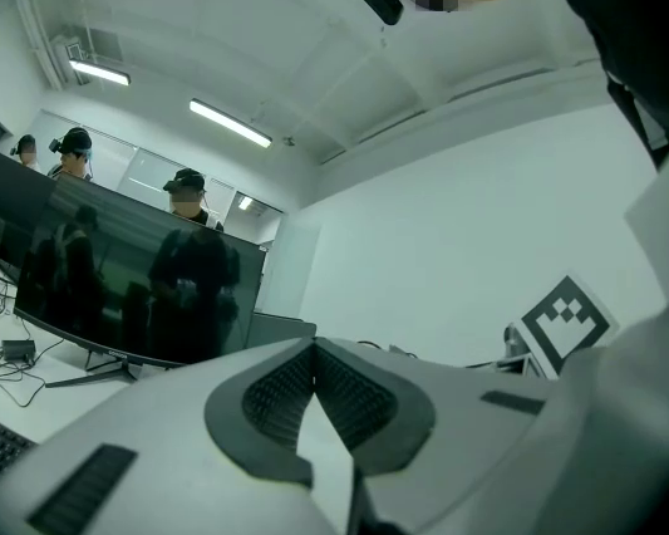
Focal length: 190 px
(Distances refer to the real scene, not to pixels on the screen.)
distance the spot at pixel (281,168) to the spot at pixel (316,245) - 1.65 m.
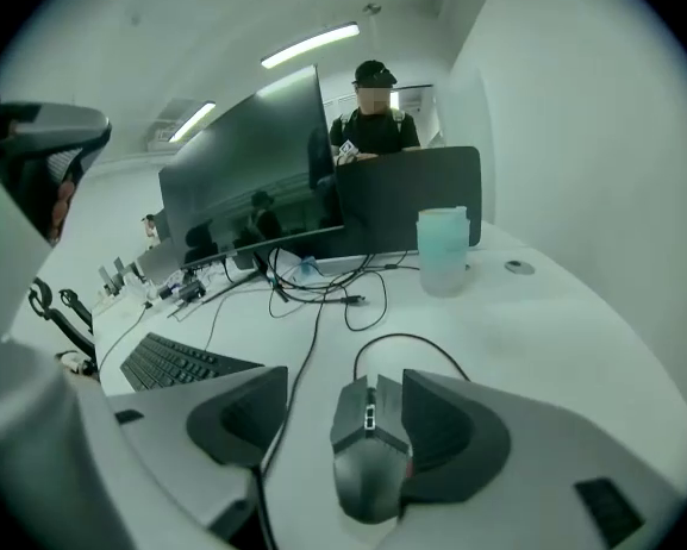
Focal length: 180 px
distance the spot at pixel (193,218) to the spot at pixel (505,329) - 0.73 m.
